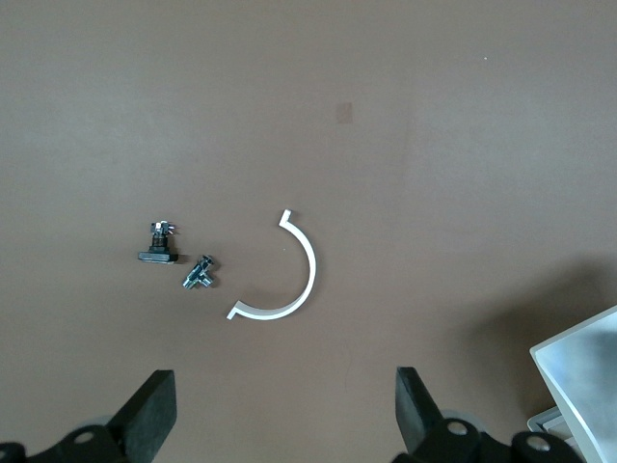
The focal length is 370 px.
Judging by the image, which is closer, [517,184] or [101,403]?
[517,184]

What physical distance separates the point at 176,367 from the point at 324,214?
0.354 m

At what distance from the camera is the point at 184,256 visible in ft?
1.946

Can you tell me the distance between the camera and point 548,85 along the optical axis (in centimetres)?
53.0

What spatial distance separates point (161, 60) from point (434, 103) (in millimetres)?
410

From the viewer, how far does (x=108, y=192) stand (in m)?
0.587

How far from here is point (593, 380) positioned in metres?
0.427

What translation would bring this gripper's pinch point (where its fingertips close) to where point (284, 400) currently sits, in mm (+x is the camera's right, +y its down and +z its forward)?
(-34, 211, 452)

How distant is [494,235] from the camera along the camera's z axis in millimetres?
562

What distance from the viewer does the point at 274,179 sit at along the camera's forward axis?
1.870 ft

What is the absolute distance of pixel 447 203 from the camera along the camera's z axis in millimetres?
560

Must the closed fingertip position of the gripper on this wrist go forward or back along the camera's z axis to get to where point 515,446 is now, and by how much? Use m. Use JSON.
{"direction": "back", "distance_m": 0.067}

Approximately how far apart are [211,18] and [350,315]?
0.493 meters

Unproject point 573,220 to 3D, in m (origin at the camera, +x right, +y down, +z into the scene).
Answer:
(0.390, -0.023, 0.552)

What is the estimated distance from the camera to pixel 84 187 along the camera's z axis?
0.588 meters

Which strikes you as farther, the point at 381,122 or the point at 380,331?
the point at 380,331

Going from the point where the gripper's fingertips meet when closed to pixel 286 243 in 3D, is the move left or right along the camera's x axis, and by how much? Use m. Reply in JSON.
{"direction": "left", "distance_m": 0.028}

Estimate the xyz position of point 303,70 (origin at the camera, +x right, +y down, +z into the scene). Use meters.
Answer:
(-0.012, -0.242, 0.547)

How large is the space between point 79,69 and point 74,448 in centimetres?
63.0

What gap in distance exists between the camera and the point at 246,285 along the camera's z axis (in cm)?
59.4

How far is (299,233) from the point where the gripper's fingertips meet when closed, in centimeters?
40.7

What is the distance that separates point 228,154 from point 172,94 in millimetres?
125

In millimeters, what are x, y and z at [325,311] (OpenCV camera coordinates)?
(22, 119, 592)

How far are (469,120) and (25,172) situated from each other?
2.267ft
